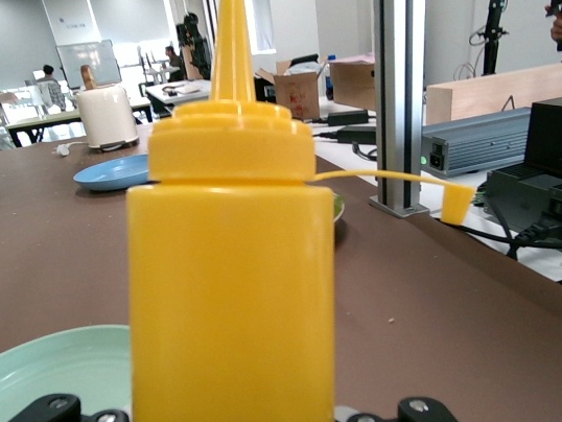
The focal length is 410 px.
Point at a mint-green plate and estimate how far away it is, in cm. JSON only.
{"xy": [85, 360], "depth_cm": 31.0}
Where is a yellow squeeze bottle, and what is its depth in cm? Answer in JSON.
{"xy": [231, 235], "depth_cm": 7.8}
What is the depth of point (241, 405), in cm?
8.3
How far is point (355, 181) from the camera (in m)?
0.643
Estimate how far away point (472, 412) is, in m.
0.240
